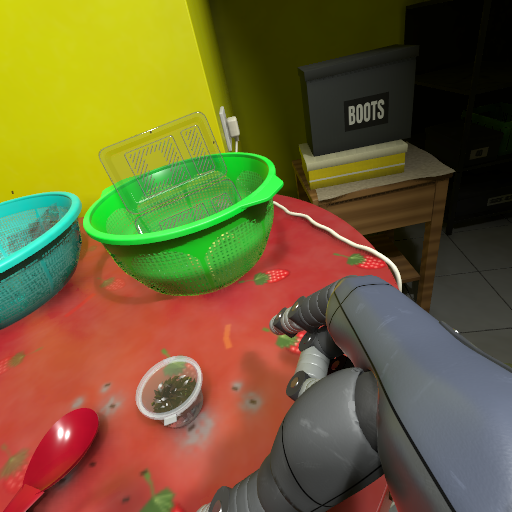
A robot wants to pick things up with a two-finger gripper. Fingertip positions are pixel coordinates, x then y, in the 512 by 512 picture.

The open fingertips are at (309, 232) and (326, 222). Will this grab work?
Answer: Yes

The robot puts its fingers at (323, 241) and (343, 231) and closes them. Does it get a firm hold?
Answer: Yes

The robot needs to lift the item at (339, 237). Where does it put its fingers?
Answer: [[309, 231], [324, 223]]

